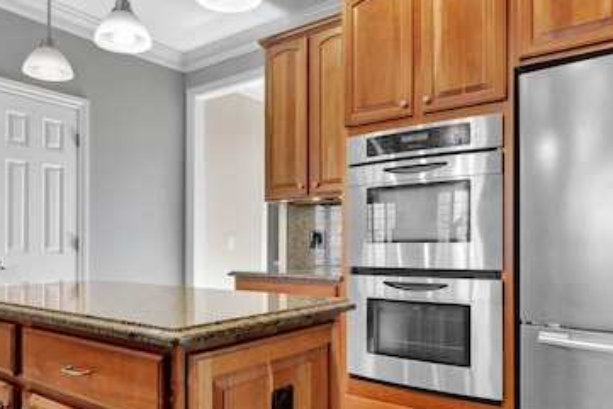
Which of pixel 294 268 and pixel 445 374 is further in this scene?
pixel 294 268

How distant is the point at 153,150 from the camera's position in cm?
440

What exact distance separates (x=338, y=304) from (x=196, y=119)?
3.56 metres

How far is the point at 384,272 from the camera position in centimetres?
272

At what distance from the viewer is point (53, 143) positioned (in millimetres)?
3606

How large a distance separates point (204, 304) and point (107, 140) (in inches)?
119

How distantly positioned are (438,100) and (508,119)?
334 mm

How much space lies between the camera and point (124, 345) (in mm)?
1112

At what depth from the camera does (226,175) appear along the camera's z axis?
17.6 ft

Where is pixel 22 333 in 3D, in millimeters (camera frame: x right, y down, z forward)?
(-781, 355, 1341)

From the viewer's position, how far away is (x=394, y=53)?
9.13 ft

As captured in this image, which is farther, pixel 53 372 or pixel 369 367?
pixel 369 367

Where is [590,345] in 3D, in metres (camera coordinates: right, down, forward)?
(1.09, 0.55, 2.13)

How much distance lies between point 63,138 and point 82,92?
15.6 inches

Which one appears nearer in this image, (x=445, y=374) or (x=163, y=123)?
(x=445, y=374)

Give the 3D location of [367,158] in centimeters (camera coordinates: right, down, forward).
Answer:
(31, -23, 282)

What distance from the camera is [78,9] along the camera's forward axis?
3.74 metres

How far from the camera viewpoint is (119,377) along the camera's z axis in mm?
1093

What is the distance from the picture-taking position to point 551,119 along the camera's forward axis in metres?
2.30

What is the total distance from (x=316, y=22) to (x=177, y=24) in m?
1.30

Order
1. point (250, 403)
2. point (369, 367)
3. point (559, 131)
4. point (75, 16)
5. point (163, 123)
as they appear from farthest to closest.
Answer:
point (163, 123) > point (75, 16) > point (369, 367) > point (559, 131) > point (250, 403)

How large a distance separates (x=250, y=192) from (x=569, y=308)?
3.95m

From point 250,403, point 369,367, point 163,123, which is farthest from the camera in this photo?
point 163,123
